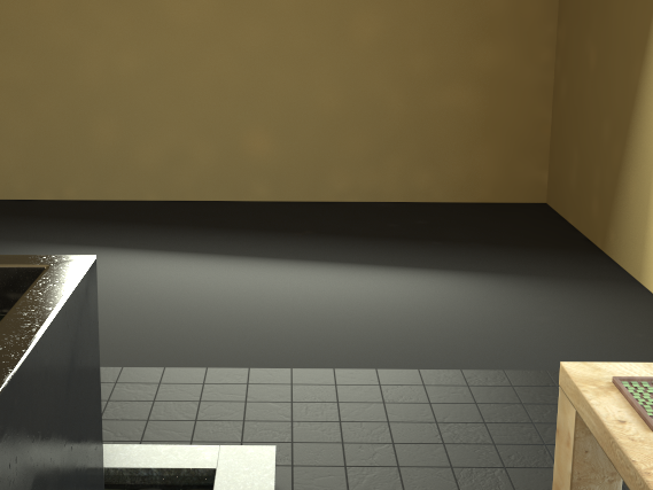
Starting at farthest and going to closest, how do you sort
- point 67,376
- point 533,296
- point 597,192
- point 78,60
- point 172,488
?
point 78,60
point 597,192
point 533,296
point 172,488
point 67,376

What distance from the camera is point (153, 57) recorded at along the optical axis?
6323mm

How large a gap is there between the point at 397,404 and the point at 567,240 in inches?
101

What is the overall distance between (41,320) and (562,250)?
13.1ft

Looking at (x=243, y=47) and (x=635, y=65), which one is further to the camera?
(x=243, y=47)

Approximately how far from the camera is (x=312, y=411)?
11.1 ft

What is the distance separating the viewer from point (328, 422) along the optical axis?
3.30 m

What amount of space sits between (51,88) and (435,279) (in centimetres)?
292

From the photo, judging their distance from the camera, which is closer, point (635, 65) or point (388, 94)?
point (635, 65)

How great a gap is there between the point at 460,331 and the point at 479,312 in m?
0.27

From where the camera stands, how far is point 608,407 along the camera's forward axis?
8.05ft

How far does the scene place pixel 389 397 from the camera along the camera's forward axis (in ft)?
11.5

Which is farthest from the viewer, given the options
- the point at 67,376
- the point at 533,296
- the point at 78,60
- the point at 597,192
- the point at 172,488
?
the point at 78,60

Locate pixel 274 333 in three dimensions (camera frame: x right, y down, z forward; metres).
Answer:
(-0.21, 0.36, 4.12)

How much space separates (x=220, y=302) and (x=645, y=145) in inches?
83.2

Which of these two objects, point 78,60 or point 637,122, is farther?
point 78,60

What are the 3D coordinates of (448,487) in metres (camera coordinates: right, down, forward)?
(0.34, 0.68, 2.90)

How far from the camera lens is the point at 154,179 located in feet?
21.4

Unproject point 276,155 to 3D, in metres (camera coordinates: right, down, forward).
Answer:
(-0.33, -0.58, 6.51)

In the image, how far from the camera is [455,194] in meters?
6.62

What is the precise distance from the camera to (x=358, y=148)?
21.4ft

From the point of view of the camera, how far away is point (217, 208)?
6357 mm

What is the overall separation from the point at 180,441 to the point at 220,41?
3697 millimetres
